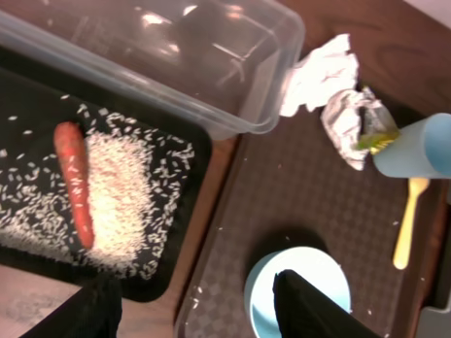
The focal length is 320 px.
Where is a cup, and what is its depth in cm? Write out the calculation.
Location: (433, 142)
Endpoints: (423, 119), (423, 177)
Size in the image = 177 - 119 = 58 px
Real size ≈ 6.6 cm
Distance from the camera = focal length × real size / size in the image = 320 × 6.6 / 58 = 36.4 cm
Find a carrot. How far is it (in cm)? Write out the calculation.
Location: (68, 134)
Endpoints: (64, 122), (92, 246)
Size in the image = √((92 - 64)² + (246 - 122)²) = 127 px
Real size ≈ 12.7 cm
Distance from the camera = focal length × real size / size in the image = 320 × 12.7 / 127 = 32.0 cm
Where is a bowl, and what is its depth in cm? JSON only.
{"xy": [305, 260], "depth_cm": 36.8}
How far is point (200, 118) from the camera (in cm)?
30.8
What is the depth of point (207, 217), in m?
0.36
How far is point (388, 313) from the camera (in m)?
0.41
